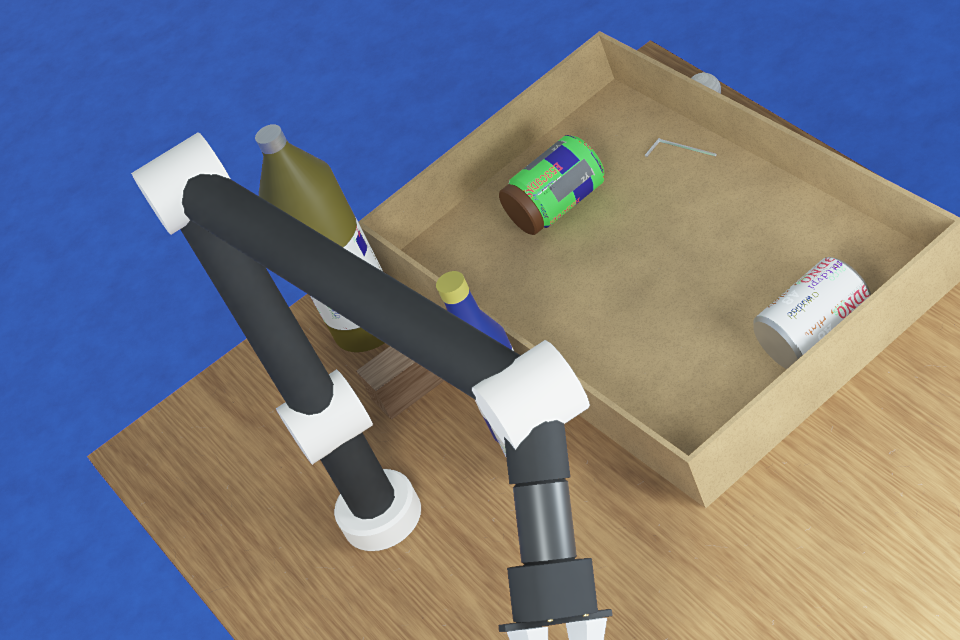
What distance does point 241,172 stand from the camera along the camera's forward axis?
4.165 metres

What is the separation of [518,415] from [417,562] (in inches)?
19.65

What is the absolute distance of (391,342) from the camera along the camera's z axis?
5.616ft

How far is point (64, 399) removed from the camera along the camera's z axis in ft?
12.636

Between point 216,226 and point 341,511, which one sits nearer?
point 216,226

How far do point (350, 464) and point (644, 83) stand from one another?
2.280 ft

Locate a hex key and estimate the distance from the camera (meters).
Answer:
(678, 145), 2.386 meters

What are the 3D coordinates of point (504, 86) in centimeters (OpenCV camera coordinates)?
(5.0, -48.1, 408.1)

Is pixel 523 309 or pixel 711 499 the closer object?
pixel 711 499

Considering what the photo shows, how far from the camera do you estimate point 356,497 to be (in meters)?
2.069

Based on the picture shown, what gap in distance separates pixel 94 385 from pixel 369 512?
1877 mm

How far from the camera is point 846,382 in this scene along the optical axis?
206.1 centimetres

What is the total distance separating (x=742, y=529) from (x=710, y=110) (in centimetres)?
59.4

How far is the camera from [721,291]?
86.73 inches

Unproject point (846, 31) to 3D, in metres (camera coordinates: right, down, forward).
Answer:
(0.714, -0.562, 3.859)

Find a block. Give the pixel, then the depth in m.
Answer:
[396,381], 2.209 m

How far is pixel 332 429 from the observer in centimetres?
198.7

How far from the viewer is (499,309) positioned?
2296mm

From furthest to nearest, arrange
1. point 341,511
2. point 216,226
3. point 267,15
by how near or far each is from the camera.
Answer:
point 267,15 → point 341,511 → point 216,226
